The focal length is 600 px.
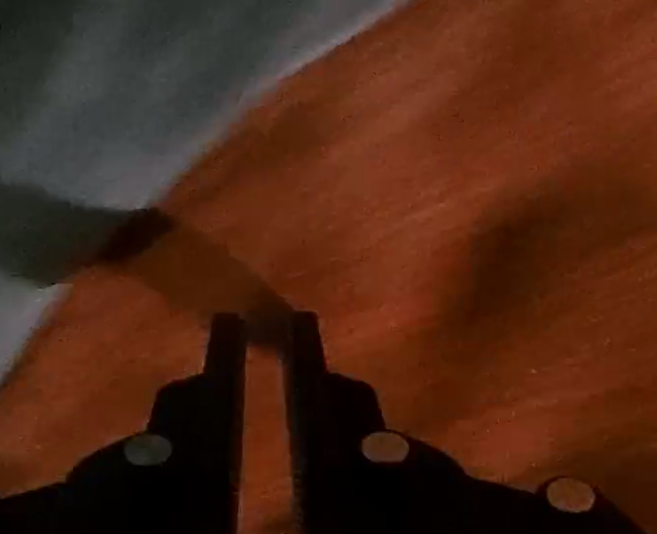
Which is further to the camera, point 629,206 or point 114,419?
point 114,419

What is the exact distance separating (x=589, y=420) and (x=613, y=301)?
2.4 centimetres

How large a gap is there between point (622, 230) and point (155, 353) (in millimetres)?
137

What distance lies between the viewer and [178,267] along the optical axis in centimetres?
17.5

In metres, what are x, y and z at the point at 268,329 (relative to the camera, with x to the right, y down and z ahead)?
(-0.015, 0.016, 0.155)

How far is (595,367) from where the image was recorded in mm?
107

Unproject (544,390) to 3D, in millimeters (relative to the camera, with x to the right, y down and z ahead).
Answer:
(43, 25, 113)

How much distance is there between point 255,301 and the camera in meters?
0.158

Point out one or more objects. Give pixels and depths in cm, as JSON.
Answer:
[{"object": "bedspread", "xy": [652, 198], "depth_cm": 9.9}]

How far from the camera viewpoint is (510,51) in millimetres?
115

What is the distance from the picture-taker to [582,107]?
10.7 cm

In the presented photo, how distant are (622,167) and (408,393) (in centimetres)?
6.6

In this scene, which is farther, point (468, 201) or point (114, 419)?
point (114, 419)

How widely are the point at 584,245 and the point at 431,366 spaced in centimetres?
4.2

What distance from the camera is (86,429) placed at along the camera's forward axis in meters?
0.206

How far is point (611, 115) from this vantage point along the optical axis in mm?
103

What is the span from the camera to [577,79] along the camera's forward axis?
0.351ft
